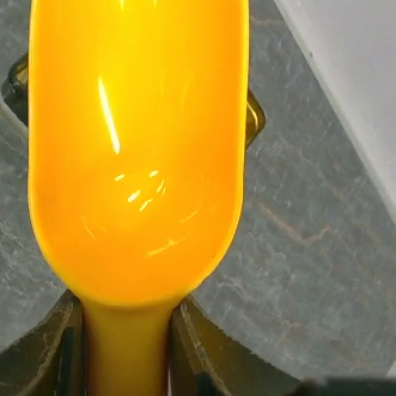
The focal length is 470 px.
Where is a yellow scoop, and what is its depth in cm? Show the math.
Location: (135, 121)
Opposite edges: (33, 227), (236, 229)
Size in the image = sqrt((236 - 33)^2 + (229 - 227)^2) = 203 px
Real size ≈ 5.4 cm
Distance = focal length * real size / size in the image = 470 * 5.4 / 203 = 12.5 cm
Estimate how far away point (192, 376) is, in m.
0.087
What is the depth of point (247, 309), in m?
0.476
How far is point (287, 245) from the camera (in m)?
0.505
